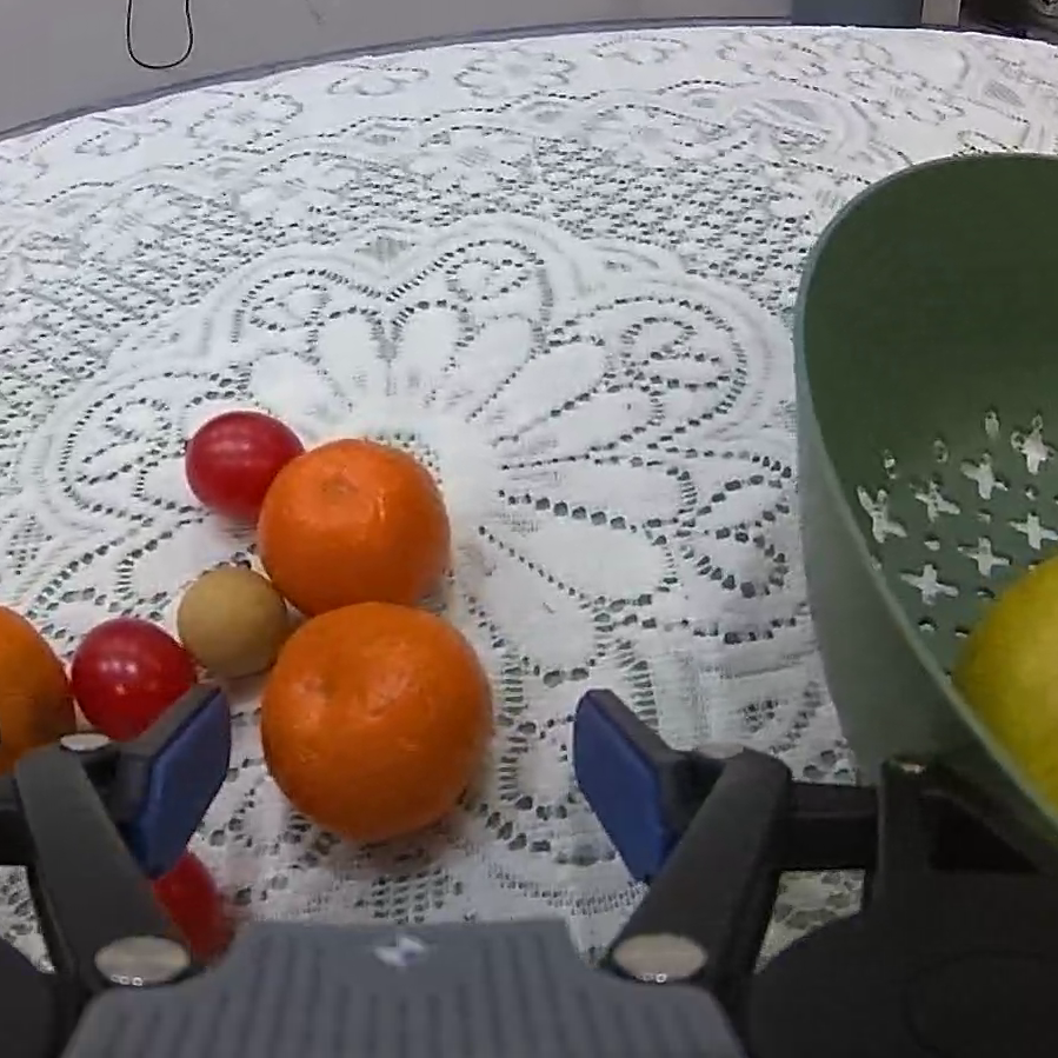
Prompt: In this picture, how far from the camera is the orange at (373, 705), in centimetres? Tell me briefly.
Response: The distance from the camera to the orange at (373, 705) is 15.6 cm.

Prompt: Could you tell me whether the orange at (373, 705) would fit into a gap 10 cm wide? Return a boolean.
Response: true

